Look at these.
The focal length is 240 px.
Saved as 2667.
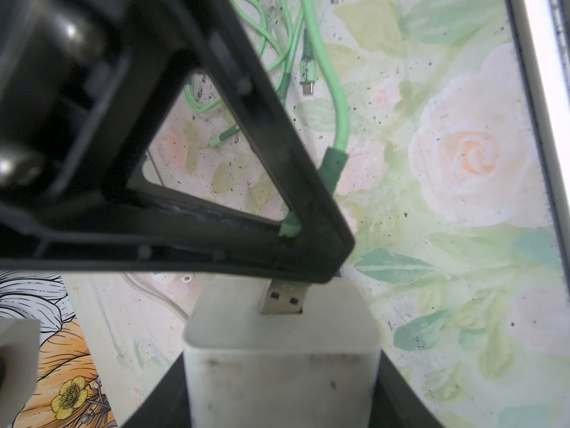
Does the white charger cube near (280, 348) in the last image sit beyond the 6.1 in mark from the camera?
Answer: No
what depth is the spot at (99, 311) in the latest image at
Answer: About 17.8 in
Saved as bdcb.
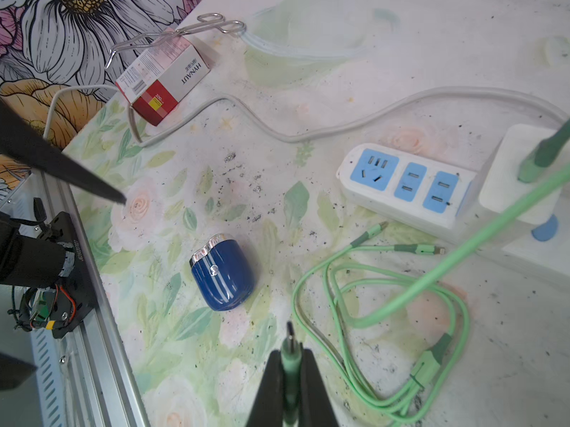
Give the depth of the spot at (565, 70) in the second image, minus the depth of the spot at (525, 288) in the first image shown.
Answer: 2.5 in
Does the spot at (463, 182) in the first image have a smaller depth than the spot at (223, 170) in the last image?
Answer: Yes
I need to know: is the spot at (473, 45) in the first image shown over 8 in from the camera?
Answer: No
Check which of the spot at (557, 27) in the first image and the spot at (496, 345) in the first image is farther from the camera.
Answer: The spot at (496, 345) in the first image
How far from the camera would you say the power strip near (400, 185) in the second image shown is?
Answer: About 8.1 in
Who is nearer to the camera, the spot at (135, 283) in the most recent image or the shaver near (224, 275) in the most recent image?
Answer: The shaver near (224, 275) in the most recent image
